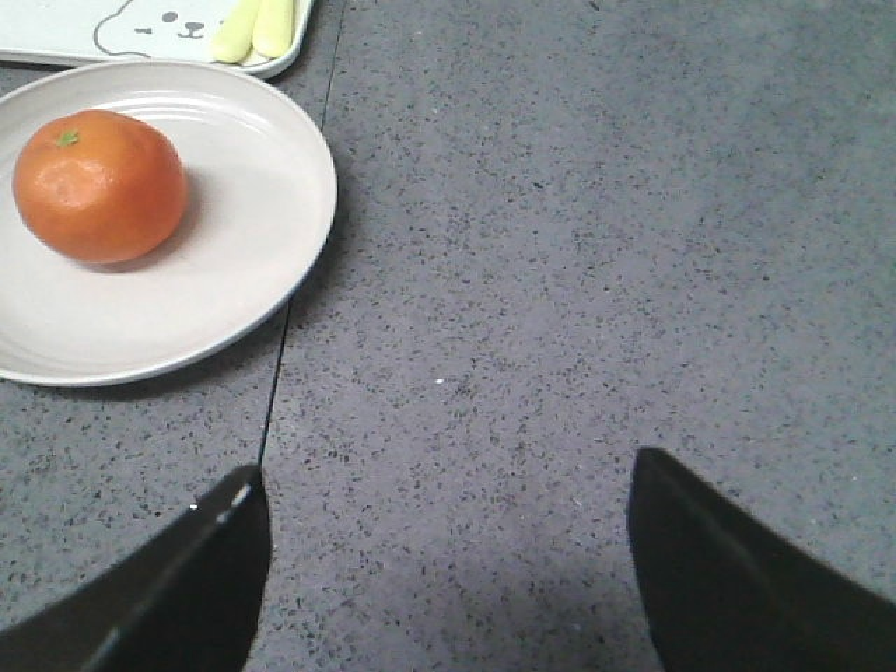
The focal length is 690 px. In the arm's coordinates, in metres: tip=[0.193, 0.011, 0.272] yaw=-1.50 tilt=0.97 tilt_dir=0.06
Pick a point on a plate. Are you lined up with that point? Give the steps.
Plate: pixel (81, 325)
Going straight down, the gripper lands at: (454, 666)
Offset right in the picture ≈ -0.166 m
Offset up in the picture ≈ 0.138 m
Picture right, in the arm's axes = (cos(yaw), sin(yaw)) = (cos(-1.50), sin(-1.50)) = (0.071, -0.997)
Picture up, in the arm's axes = (-sin(yaw), cos(yaw)) = (0.997, 0.071)
Move = offset right * picture right + offset up * picture up = -0.166 * (0.071, -0.997) + 0.138 * (0.997, 0.071) = (0.126, 0.175) m
Target = tip + move = (0.193, 0.011) + (0.126, 0.175) = (0.319, 0.186) m
Distance to move = sqrt(0.126^2 + 0.175^2) = 0.216 m
Lined up (within 0.02 m)? 0.216 >= 0.02, so no
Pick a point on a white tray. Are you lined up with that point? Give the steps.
White tray: pixel (45, 31)
Going straight down, the gripper lands at: (454, 666)
Offset right in the picture ≈ -0.244 m
Offset up in the picture ≈ 0.349 m
Picture right, in the arm's axes = (cos(yaw), sin(yaw)) = (cos(-1.50), sin(-1.50)) = (0.071, -0.997)
Picture up, in the arm's axes = (-sin(yaw), cos(yaw)) = (0.997, 0.071)
Move = offset right * picture right + offset up * picture up = -0.244 * (0.071, -0.997) + 0.349 * (0.997, 0.071) = (0.331, 0.268) m
Target = tip + move = (0.193, 0.011) + (0.331, 0.268) = (0.524, 0.279) m
Distance to move = sqrt(0.331^2 + 0.268^2) = 0.426 m
Lined up (within 0.02 m)? 0.426 >= 0.02, so no
